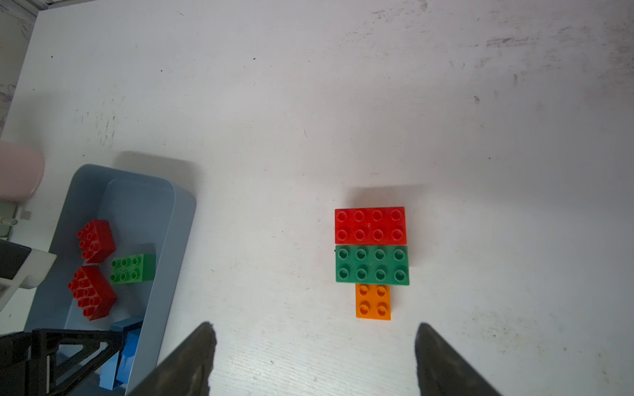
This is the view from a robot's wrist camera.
Question: am i right that pixel (449, 48) is further from camera than pixel (136, 119)
Answer: No.

Question: How far away from the viewer does pixel (303, 153) sit in inches?
Answer: 11.6 inches.

Question: Not the pixel distance, the real one: how far is pixel (86, 58) from pixel (220, 323) in inches?
Answer: 20.0 inches.

Question: Need depth of pixel (109, 89) from the camera. I need it in inches.
Answer: 15.6 inches.

Question: How far back from the lens is pixel (220, 323) in inches?
Answer: 11.0 inches.

Question: I'm trying to figure out if pixel (161, 196) or pixel (86, 58) is closer to the camera. Which?
Answer: Pixel (161, 196).

Question: Distance between pixel (161, 196) and pixel (109, 89) please
I need it in inches.
Answer: 8.9 inches.

Question: Distance between pixel (303, 153) and pixel (136, 119) please
I need it in inches.
Answer: 11.2 inches.

